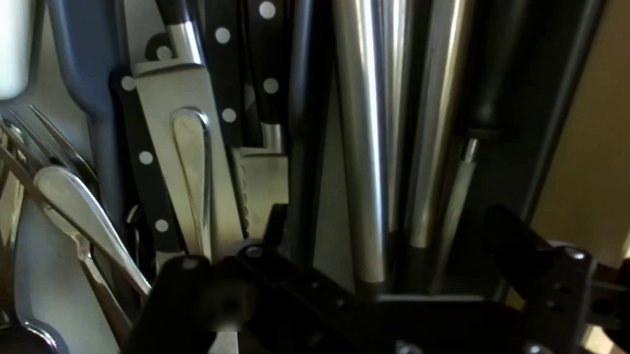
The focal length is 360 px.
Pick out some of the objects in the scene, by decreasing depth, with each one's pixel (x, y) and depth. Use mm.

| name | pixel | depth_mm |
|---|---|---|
| silver fork | [54, 181] | 202 |
| black plastic handle | [154, 197] | 198 |
| black plastic handle | [223, 38] | 173 |
| white plastic handle | [17, 17] | 169 |
| black plastic handle | [268, 42] | 168 |
| black plastic handle | [312, 59] | 163 |
| black plastic handle | [499, 26] | 162 |
| metal cylindrical handle | [398, 15] | 157 |
| metal cylindrical handle | [358, 41] | 151 |

